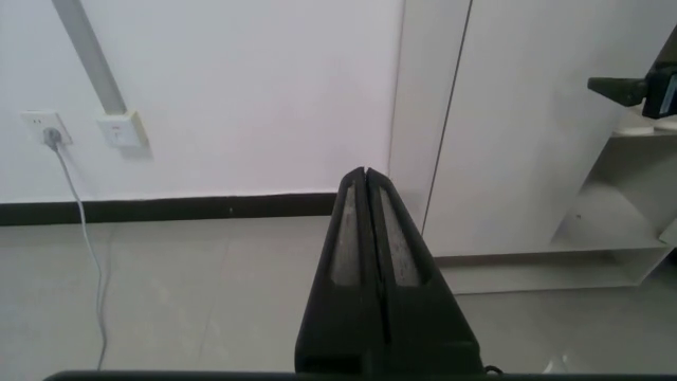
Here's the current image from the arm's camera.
Depth-wise, which is further back, the socket at (48, 122) or the spot at pixel (540, 119)?
Answer:
I'd go with the socket at (48, 122).
Find the distance between the spot at pixel (607, 200) and the camera. A rough figure will do.
Answer:
About 22 inches.
Distance between the spot at pixel (113, 42) and the spot at pixel (103, 205) please
A rough figure will do.
Answer:
Roughly 12 inches in a straight line.
